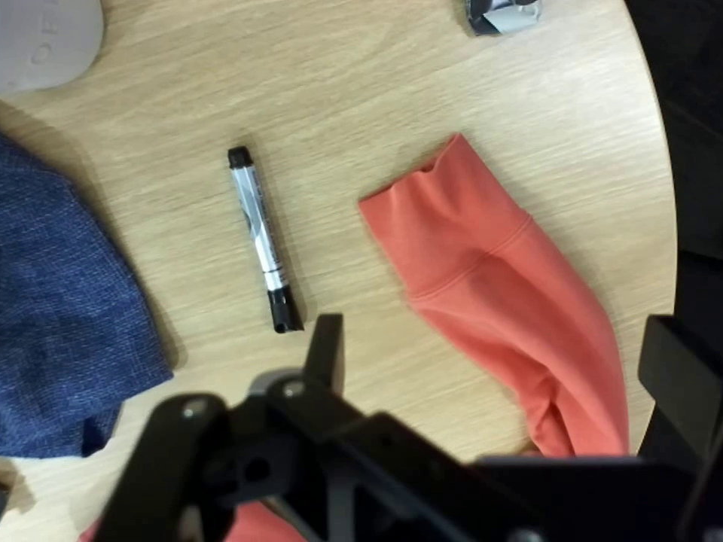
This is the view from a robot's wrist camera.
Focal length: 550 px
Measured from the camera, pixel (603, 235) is 40 cm away.
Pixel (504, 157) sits 38 cm from the camera.
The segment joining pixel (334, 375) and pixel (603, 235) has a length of 33 cm.
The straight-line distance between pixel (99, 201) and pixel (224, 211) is 8 cm.
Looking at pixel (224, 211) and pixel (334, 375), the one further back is pixel (224, 211).
